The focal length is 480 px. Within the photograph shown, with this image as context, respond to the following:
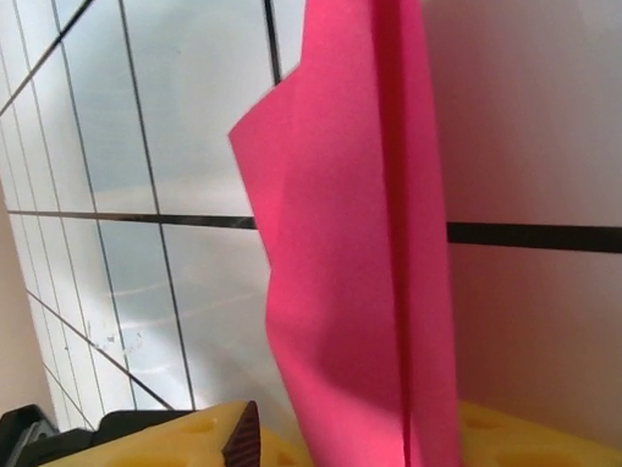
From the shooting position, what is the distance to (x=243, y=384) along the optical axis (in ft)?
0.574

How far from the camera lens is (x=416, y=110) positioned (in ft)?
0.269

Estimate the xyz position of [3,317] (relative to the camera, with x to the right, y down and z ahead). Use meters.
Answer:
(-0.403, 0.110, 0.639)

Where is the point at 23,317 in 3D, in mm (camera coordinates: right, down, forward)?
(-384, 112, 651)

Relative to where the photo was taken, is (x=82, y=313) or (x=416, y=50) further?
(x=82, y=313)

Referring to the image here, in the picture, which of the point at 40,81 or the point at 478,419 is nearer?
the point at 478,419

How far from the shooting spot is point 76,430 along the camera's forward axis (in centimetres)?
14.3

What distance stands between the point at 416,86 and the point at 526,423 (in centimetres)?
5.8

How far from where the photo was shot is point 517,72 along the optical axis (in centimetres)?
7.5

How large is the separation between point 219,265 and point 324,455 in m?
0.083

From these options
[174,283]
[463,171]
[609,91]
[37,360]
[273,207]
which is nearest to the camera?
[609,91]

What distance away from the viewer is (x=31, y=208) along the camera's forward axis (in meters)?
0.469

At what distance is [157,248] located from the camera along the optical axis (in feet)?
0.714

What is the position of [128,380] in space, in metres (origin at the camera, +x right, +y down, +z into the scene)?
(-0.115, 0.093, 0.307)

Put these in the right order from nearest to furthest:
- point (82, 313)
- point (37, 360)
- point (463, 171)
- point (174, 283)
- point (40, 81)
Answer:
point (463, 171) → point (174, 283) → point (40, 81) → point (82, 313) → point (37, 360)

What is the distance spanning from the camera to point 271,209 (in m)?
0.139

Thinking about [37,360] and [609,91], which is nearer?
[609,91]

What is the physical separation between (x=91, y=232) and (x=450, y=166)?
0.273 m

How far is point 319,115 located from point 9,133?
1.618ft

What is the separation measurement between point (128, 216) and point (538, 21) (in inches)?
8.29

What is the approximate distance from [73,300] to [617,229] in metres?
0.405

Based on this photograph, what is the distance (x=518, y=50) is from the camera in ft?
0.244

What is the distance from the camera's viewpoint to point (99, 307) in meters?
0.326
